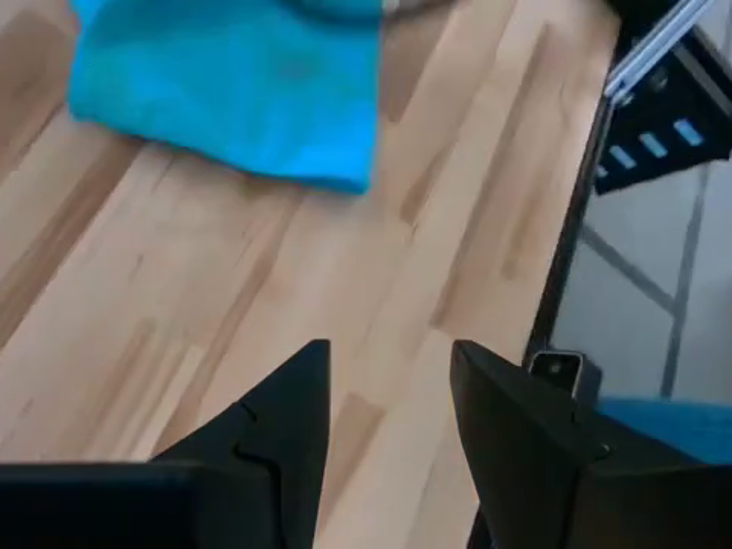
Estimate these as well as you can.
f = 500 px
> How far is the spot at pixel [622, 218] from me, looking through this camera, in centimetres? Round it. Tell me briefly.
Depth: 183 centimetres.
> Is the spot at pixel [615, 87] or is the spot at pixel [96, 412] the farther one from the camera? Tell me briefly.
the spot at pixel [615, 87]
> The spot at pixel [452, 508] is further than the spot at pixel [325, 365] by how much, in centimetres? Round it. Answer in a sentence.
It's 24 centimetres deeper.
